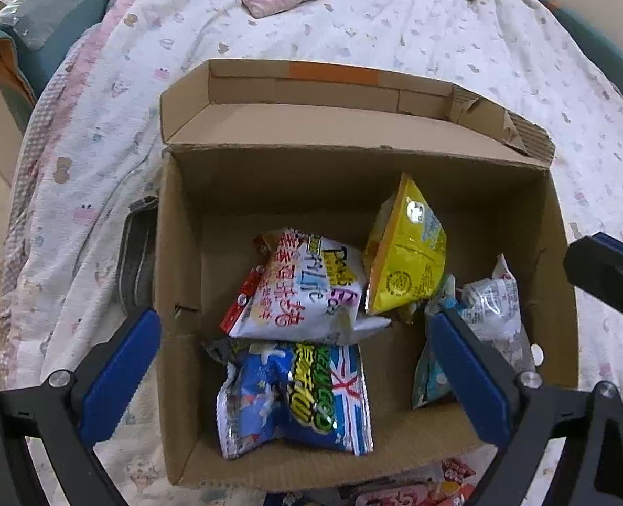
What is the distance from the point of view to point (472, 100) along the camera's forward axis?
0.975 feet

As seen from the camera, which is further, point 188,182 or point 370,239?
point 370,239

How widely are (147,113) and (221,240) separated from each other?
0.207 metres

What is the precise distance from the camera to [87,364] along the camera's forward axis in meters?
0.069

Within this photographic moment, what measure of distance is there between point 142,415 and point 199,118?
0.238 metres

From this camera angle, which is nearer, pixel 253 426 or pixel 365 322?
pixel 253 426

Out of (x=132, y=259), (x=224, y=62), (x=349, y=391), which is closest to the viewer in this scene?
(x=349, y=391)

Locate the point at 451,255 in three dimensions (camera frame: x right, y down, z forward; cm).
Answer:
(13.0, 0.4, 28.2)

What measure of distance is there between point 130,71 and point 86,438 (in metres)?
0.405

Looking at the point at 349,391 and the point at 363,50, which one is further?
the point at 363,50

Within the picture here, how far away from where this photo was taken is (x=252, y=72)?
28.7 centimetres

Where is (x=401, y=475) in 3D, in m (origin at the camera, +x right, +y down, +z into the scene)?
(0.070, 0.170, 0.196)

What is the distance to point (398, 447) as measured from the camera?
16.8 cm

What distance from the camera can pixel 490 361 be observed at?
0.077 metres

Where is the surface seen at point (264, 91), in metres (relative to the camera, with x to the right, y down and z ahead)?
(-0.047, -0.165, 0.299)

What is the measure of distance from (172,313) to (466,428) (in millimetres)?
199

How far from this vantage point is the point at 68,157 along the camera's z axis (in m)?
0.247

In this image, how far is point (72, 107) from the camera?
249mm

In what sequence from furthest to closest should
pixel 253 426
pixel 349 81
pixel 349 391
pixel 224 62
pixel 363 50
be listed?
pixel 363 50
pixel 349 81
pixel 224 62
pixel 349 391
pixel 253 426

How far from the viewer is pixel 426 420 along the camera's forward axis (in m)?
0.206

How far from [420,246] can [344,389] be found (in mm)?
106

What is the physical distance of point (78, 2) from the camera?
27.6 centimetres

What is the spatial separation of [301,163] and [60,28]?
40.3 cm
